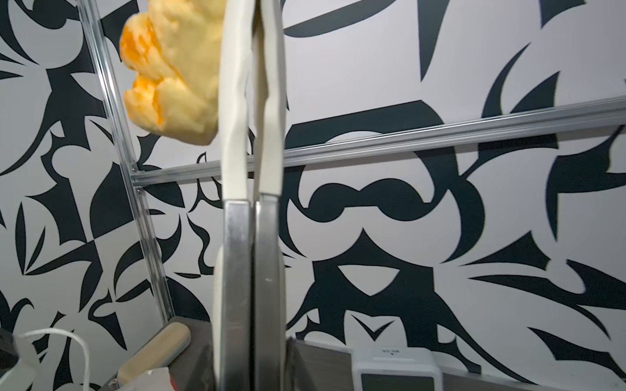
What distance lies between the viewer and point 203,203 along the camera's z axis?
722mm

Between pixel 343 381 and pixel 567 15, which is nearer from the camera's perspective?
pixel 567 15

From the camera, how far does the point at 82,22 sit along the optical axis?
0.634 metres

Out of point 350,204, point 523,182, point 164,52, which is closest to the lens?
point 164,52

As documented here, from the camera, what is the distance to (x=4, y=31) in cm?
47.8

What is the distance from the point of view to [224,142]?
0.254 ft

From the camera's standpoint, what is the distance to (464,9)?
0.482m

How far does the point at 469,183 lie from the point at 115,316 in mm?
847

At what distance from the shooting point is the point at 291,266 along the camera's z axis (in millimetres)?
701

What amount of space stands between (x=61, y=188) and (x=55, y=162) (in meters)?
0.057

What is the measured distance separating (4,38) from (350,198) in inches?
30.18

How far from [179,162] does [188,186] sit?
0.064 metres

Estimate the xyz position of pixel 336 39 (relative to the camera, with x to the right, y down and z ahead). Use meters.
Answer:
(0.035, -0.257, 0.536)

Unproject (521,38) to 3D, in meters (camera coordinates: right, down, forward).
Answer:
(0.277, -0.204, 0.476)

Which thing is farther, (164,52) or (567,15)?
(567,15)

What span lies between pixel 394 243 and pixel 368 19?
37.8 centimetres

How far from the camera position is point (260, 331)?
0.076 metres

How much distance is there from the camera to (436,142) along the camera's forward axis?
517 millimetres

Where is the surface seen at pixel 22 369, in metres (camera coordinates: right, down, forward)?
(-0.191, 0.110, 0.163)

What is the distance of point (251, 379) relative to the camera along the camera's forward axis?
76 mm

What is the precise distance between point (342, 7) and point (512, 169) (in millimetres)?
362

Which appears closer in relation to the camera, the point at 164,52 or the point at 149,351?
the point at 164,52

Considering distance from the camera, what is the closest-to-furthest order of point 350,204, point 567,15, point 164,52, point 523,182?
point 164,52, point 567,15, point 523,182, point 350,204
